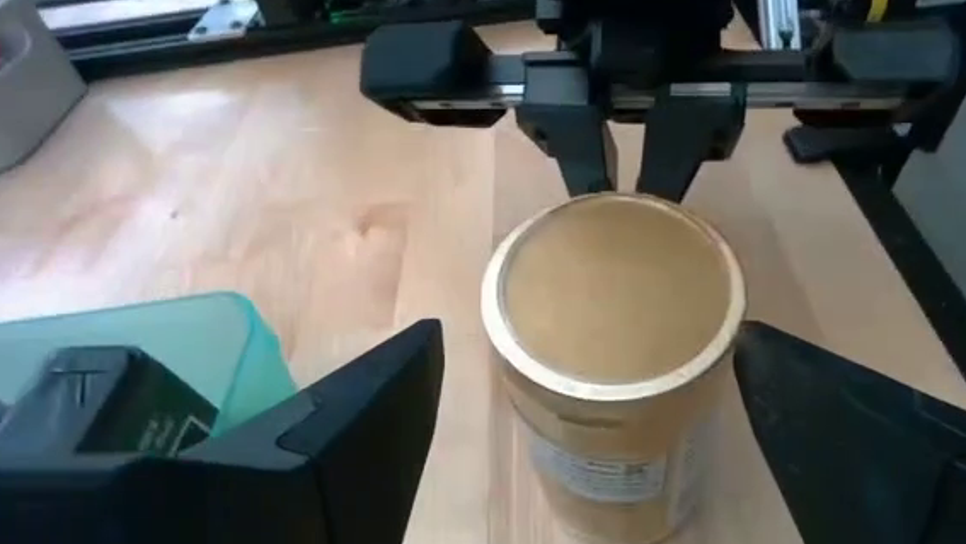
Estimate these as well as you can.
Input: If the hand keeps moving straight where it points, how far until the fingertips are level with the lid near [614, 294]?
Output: 14 mm
